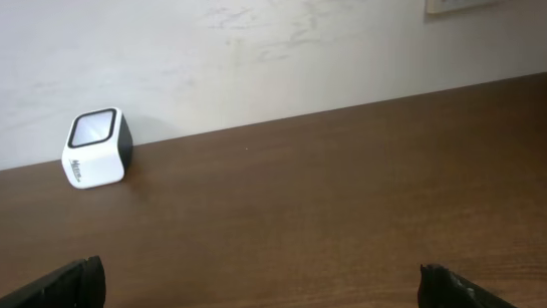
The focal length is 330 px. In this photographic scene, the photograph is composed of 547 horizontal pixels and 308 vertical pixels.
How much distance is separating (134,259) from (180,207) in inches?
3.64

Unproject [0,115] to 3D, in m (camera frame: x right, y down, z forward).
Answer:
(-0.511, -0.072, 0.574)

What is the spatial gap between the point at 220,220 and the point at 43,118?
0.444 metres

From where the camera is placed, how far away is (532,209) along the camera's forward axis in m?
0.336

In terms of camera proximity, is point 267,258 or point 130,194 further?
point 130,194

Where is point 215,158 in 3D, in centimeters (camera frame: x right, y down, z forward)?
(-9.6, 0.7, 52.7)

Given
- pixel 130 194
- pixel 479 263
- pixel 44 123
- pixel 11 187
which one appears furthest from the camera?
pixel 44 123

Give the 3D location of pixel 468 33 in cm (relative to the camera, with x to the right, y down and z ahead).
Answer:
(34.0, -21.1, 59.3)

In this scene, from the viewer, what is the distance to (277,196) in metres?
0.414

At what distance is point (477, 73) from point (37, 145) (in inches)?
33.60

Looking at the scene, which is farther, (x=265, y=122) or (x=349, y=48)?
(x=265, y=122)

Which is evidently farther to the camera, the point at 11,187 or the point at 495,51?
the point at 495,51

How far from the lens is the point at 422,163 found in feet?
1.426

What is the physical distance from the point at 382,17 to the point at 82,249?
56.9 centimetres

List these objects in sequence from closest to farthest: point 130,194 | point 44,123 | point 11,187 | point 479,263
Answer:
point 479,263 → point 130,194 → point 11,187 → point 44,123

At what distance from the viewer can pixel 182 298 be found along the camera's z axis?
0.962 feet

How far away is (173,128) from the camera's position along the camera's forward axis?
621 millimetres

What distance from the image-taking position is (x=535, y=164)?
0.401 metres

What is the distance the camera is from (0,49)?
20.55 inches

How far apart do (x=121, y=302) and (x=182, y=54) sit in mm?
407

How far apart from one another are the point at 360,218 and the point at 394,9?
1.265 feet

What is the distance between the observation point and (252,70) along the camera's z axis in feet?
1.911

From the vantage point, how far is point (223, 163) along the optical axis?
509 millimetres
